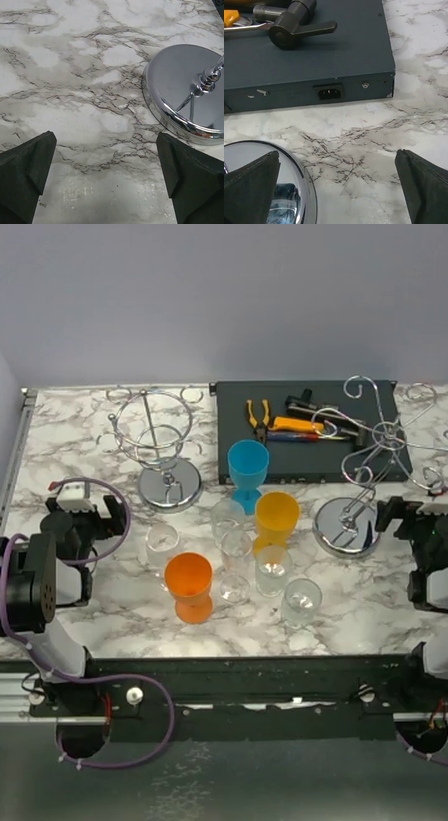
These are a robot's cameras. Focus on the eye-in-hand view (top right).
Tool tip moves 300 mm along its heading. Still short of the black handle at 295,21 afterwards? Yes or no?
no
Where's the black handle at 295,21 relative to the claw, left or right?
left
